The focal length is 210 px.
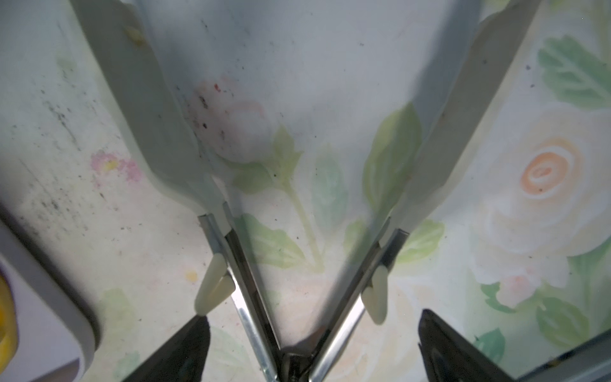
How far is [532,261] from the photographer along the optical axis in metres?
0.127

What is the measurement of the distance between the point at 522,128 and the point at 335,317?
0.140 meters

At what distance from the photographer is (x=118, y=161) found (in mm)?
113

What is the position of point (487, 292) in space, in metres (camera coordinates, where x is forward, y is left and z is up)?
(0.133, -0.109, -0.053)

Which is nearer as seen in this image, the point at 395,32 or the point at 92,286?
the point at 395,32

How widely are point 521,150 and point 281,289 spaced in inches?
5.88

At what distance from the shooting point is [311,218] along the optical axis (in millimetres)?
121

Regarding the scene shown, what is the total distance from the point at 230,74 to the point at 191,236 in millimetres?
84

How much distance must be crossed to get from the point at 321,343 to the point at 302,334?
13 mm

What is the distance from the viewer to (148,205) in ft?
0.392

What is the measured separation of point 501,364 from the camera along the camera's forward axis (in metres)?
0.148

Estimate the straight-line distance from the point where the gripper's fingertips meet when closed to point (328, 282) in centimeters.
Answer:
3.9

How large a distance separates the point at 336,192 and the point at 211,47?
0.088 metres

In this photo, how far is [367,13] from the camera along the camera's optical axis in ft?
0.315

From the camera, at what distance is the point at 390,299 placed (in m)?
0.134

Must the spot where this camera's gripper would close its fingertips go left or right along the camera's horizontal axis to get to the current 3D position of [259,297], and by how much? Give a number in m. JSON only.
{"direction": "left", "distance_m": 0.030}

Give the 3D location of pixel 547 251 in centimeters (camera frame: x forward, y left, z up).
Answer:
(12.6, -13.9, -2.8)

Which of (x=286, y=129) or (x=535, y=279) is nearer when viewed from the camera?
(x=286, y=129)

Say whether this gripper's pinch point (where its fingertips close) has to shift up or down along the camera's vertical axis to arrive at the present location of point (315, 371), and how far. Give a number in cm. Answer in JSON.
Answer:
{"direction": "down", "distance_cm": 4.6}

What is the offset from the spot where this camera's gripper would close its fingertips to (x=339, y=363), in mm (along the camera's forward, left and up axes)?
(53, -20, -54)

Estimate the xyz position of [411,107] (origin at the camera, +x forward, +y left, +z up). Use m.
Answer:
(0.106, -0.049, 0.043)

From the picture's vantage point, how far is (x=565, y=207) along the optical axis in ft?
0.389

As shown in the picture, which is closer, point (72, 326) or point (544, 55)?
point (544, 55)

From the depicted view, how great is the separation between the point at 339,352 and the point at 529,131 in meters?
0.150

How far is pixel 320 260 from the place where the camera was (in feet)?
0.418
